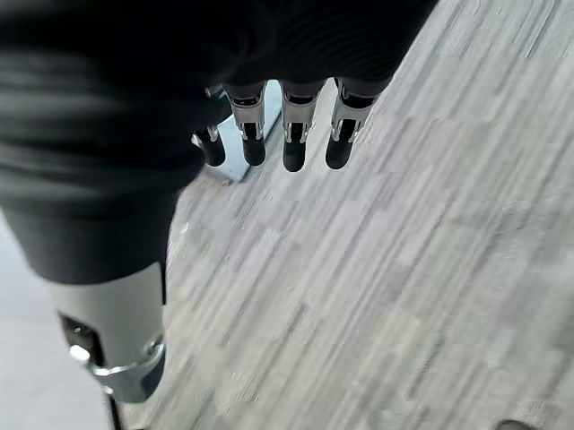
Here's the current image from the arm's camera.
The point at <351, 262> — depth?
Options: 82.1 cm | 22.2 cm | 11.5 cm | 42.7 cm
82.1 cm

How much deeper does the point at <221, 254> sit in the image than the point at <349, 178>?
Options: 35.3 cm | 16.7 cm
35.3 cm

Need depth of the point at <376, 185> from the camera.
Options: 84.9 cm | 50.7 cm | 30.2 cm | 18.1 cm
84.9 cm

